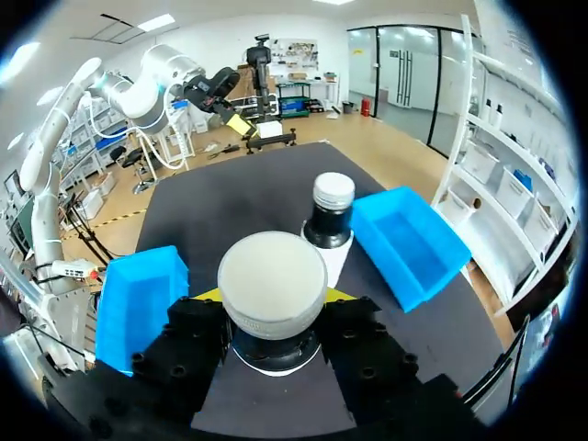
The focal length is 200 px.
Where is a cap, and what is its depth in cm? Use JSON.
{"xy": [333, 193], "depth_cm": 17.8}
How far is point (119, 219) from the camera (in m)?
1.594
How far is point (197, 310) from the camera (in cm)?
7.7
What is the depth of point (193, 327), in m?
0.065
